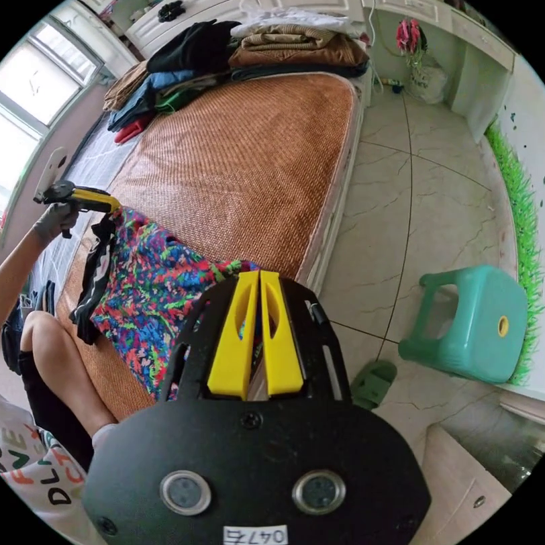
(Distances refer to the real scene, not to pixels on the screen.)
- dist point x=193, y=249 to point x=339, y=151: 12.8 inches
- farther from lens, point x=221, y=199 or point x=375, y=364: Point x=375, y=364
- depth to point x=98, y=254: 14.9 inches
- point x=193, y=249 depth (from camera): 12.1 inches
- larger camera distance point x=266, y=150 or point x=212, y=122: Point x=212, y=122
- measured depth of point x=339, y=151: 12.0 inches
- point x=98, y=254 to point x=375, y=364 straight line: 42.2 inches
